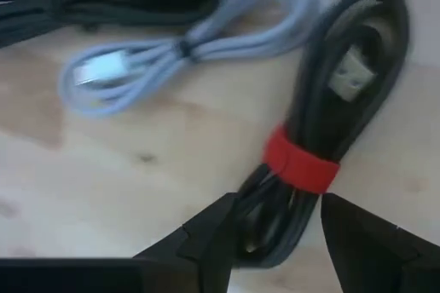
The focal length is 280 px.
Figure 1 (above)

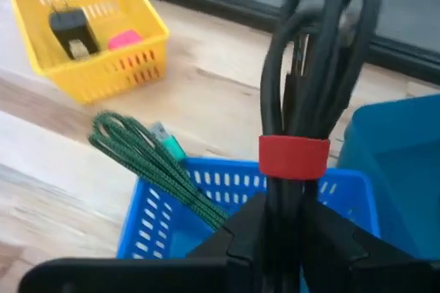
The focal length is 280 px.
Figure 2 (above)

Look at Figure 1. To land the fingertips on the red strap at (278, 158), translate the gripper 0.0 inches left, 0.6 inches up and 0.3 inches forward.
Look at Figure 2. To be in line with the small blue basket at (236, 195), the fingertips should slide 1.0 inches left.
